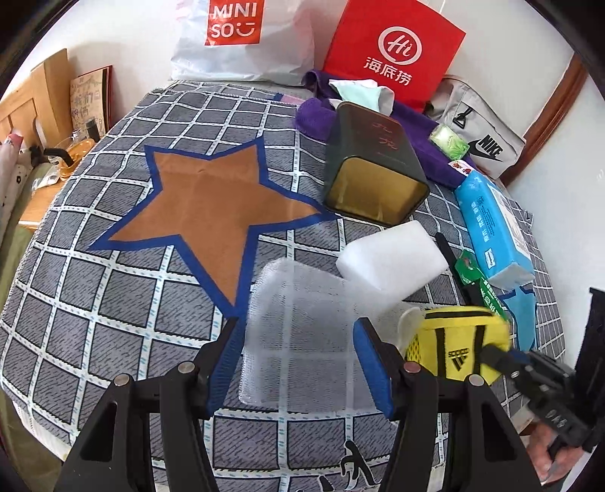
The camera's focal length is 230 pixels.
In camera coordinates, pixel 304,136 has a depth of 24.1 cm.
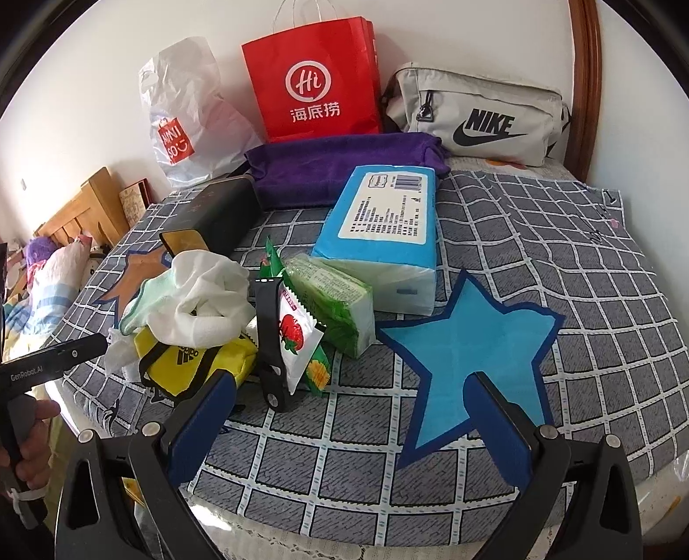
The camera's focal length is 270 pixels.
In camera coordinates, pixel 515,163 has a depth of 40.1 cm.
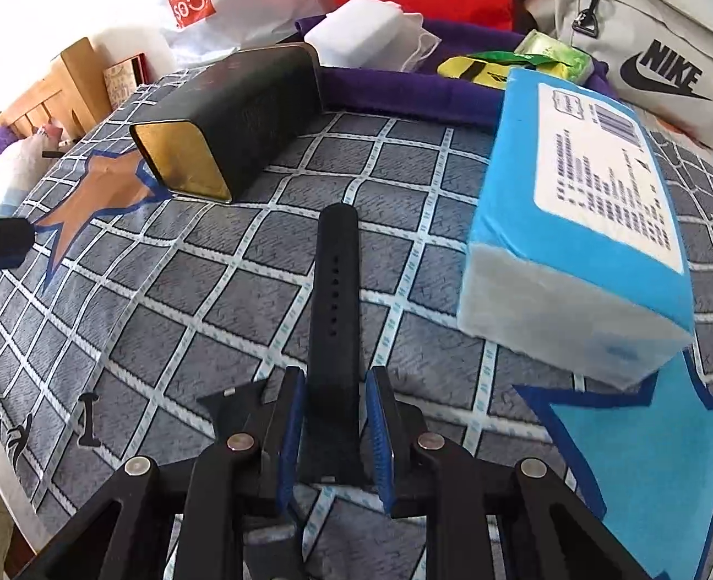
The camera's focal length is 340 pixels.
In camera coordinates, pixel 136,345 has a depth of 14.1 cm.
